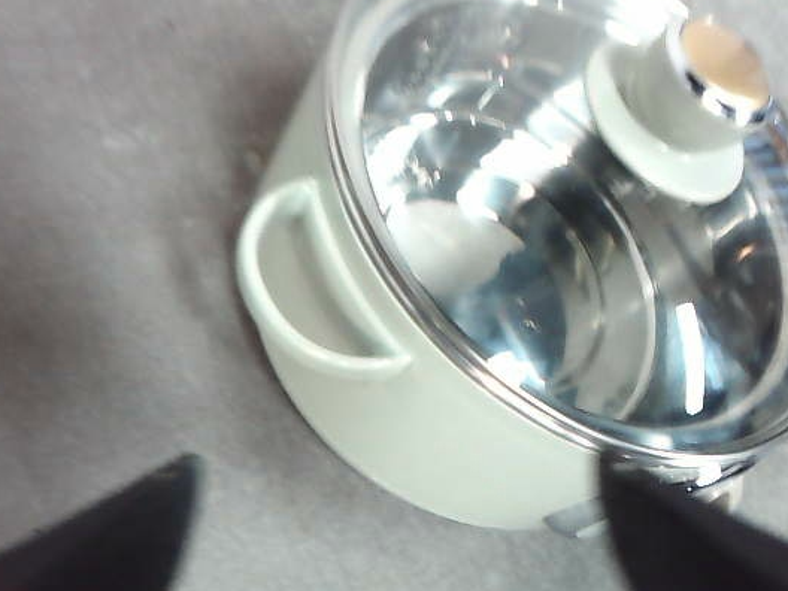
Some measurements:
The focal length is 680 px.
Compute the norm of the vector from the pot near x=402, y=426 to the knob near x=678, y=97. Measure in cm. 14.1 cm
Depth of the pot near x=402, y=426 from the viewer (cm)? 24.4 cm
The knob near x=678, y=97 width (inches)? 2.1 in
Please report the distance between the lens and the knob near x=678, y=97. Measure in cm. 21.2 cm
